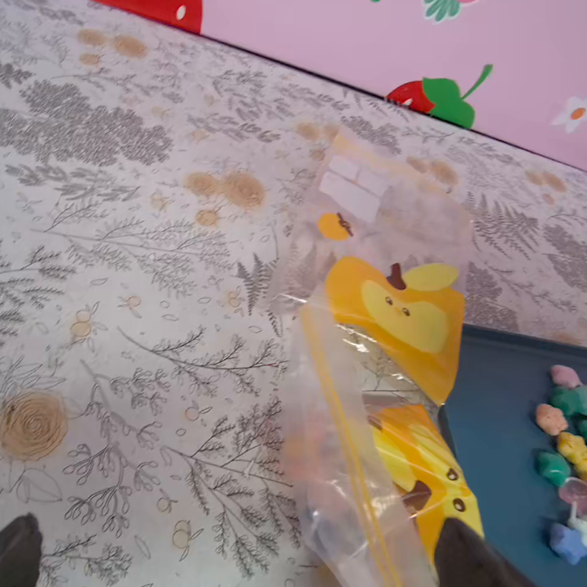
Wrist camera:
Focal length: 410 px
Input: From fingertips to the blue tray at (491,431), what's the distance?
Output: 11.7 in
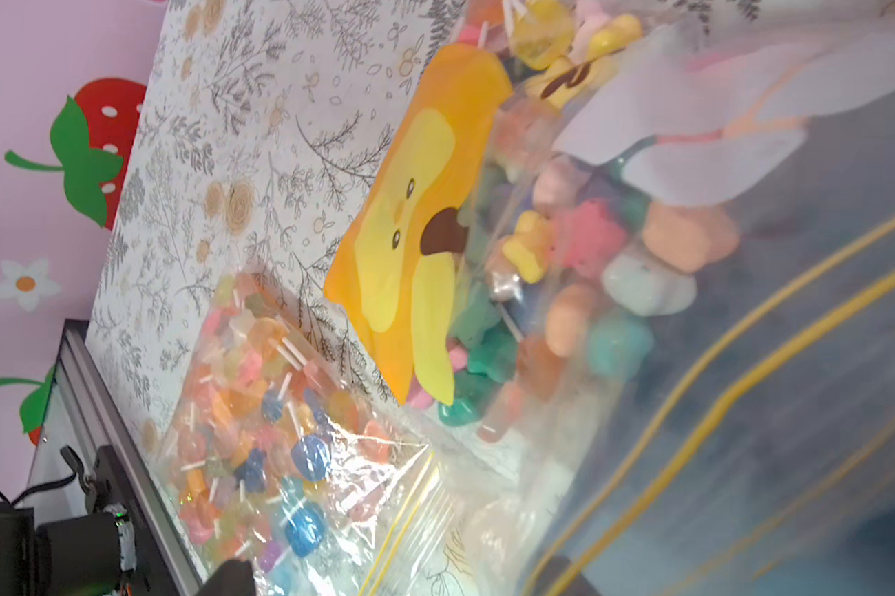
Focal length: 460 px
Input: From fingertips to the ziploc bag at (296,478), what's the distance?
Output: 6.5 in
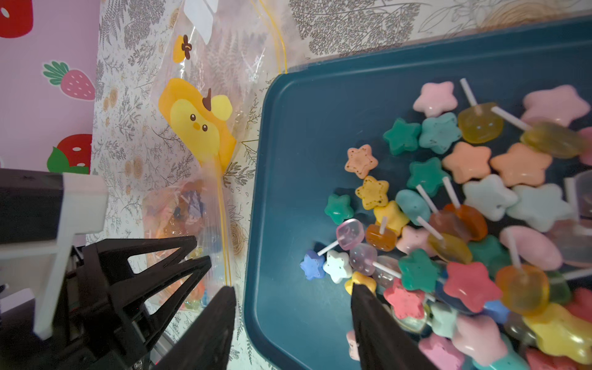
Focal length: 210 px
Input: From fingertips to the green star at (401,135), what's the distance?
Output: 4.7 in
